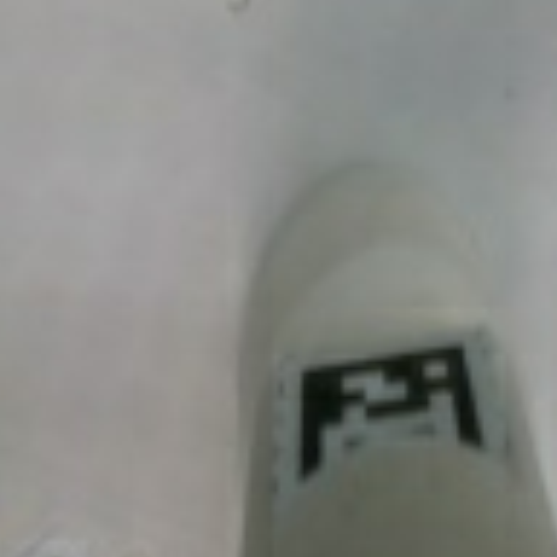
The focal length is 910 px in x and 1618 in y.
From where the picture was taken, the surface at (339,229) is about 13.5 cm away.
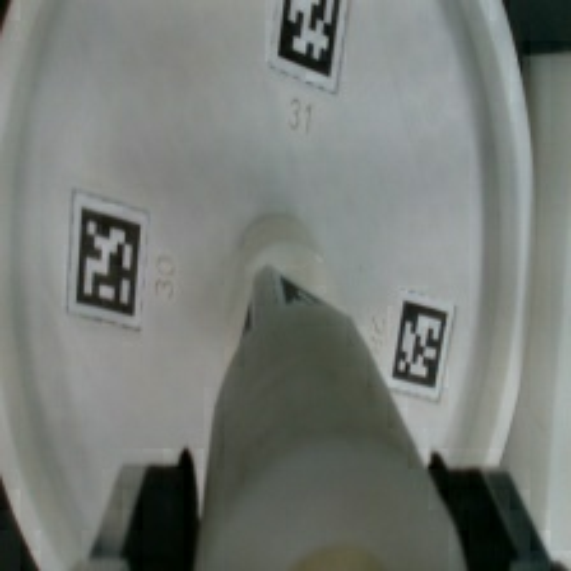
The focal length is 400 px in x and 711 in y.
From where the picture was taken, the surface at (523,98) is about 14.9 cm away.
